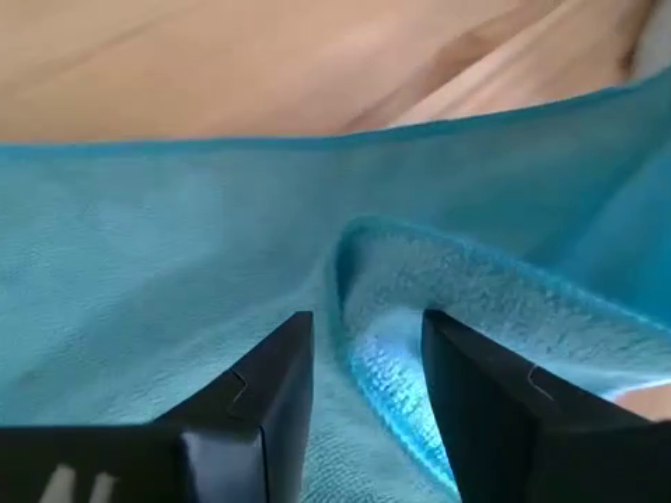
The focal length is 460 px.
Would the hand remain short of the light blue towel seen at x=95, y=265 following a 2.5 inches forward move along its axis?
no

State whether the light blue towel appears left or right of the gripper. Answer in a sentence.
In this image, the light blue towel sits on the gripper's left.

